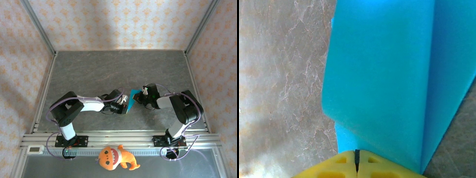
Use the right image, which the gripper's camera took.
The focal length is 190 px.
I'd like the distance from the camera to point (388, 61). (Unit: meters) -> about 0.069 m
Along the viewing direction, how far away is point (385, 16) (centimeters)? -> about 6.8 cm
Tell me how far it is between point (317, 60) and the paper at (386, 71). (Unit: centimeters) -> about 6.1 cm
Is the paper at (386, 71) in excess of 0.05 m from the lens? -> yes
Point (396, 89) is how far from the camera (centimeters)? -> about 6.8 cm
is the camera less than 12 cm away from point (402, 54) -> yes
